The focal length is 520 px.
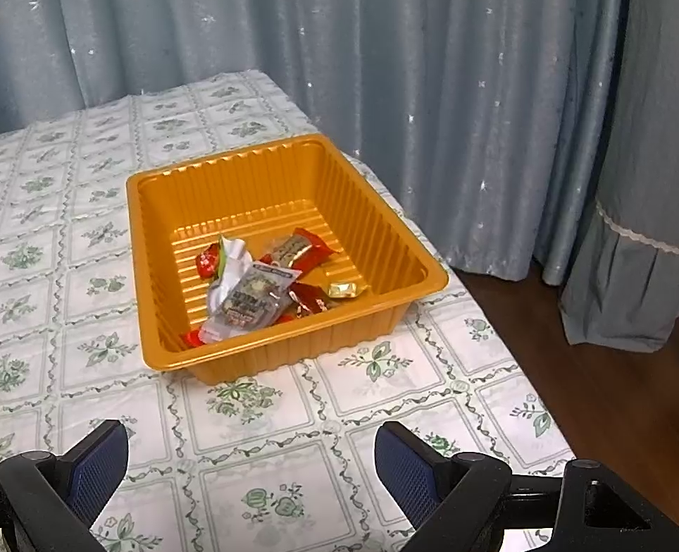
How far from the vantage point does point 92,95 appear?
0.86 m

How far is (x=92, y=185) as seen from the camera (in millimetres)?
616

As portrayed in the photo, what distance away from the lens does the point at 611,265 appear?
1.26 m

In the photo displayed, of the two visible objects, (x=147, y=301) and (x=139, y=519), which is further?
(x=147, y=301)

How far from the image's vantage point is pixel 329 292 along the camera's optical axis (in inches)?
17.17

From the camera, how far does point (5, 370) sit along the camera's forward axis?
0.39 m

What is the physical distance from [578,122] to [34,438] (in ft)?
4.55

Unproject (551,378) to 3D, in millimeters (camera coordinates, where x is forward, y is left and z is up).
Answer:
(1336, -581, -266)

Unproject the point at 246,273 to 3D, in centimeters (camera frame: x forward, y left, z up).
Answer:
(41.0, 7.2, 0.2)

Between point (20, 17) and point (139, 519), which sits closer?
point (139, 519)

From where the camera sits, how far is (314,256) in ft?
1.51

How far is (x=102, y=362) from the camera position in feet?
1.30

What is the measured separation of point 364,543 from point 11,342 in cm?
35.4

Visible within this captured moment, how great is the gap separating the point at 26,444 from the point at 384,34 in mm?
976

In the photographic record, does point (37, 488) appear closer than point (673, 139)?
Yes

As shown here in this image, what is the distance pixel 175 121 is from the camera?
755mm

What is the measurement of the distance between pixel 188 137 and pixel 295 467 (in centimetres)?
52.9
